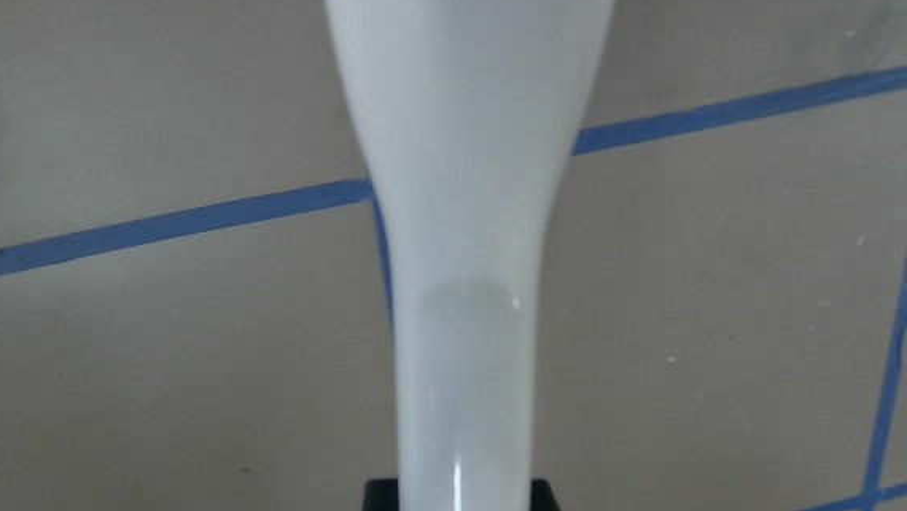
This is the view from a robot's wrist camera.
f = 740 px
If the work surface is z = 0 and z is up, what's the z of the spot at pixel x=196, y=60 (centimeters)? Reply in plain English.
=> It's 0.0 cm up.
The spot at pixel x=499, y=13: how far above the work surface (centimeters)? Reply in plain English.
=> It's 16.2 cm up.
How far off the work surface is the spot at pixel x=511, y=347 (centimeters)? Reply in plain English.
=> Its height is 16.6 cm.
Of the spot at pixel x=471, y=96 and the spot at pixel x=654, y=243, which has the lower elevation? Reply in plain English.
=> It's the spot at pixel x=654, y=243.
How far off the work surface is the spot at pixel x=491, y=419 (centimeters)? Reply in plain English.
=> Its height is 16.9 cm.
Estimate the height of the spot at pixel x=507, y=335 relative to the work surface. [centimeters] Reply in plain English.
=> Its height is 16.6 cm.
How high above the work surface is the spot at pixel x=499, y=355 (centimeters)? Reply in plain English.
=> Its height is 16.7 cm.
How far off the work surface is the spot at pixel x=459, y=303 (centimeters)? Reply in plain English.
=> Its height is 16.4 cm.
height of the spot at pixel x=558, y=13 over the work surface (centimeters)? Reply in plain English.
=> Its height is 16.2 cm.
